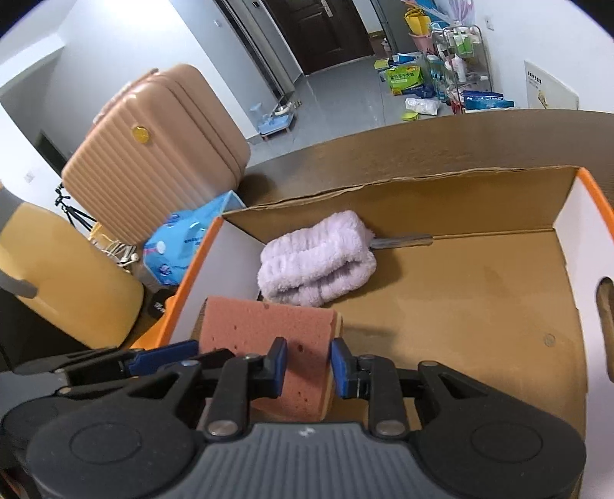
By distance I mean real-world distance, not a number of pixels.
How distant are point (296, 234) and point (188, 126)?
0.739 feet

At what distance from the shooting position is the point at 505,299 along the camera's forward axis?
0.174 metres

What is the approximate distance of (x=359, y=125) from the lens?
6.447ft

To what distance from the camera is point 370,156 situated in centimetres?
34.7

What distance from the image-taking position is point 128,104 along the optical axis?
25.1 cm

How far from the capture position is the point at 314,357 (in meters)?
0.147

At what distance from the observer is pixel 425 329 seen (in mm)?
192

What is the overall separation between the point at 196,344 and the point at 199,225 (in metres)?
0.157

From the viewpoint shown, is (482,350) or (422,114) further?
(422,114)

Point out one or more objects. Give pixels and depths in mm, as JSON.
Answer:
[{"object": "cardboard box", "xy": [461, 307], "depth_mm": 188}]

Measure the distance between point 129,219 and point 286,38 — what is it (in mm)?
4312

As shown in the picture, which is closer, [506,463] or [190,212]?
[506,463]

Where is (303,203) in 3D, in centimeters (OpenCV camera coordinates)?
(-0.4, -6.3, 23.7)

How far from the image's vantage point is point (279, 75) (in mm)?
2951

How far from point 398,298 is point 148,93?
0.360 meters

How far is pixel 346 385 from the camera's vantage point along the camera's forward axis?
92mm

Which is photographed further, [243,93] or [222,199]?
[243,93]

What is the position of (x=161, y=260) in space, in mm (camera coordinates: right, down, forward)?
(-190, -23, 337)
